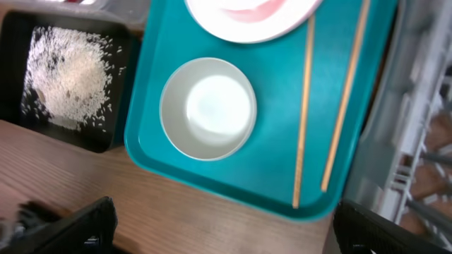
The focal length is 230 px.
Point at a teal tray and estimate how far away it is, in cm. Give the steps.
Pixel: (176, 35)
Edges: (141, 53), (363, 115)
Apparent size = √((363 − 141)² + (115 − 53)²) = 230 px
True size ≈ 30.2 cm
Depth = focal length × true size / apparent size = 230 × 30.2 / 230 = 30.2 cm
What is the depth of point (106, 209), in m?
0.088
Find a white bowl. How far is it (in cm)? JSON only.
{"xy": [208, 108], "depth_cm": 31.4}
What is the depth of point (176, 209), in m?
0.338
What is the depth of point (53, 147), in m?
0.417
